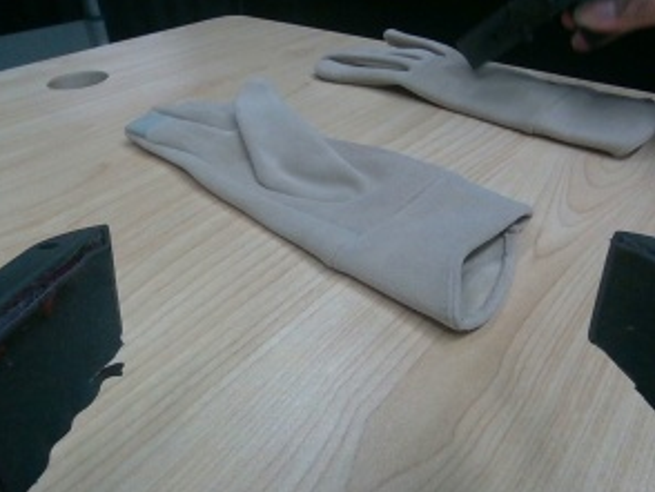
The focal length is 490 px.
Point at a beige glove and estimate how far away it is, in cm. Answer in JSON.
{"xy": [607, 123], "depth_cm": 29.2}
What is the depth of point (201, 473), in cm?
13.2
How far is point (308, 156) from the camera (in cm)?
26.6
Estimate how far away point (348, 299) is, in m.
0.187
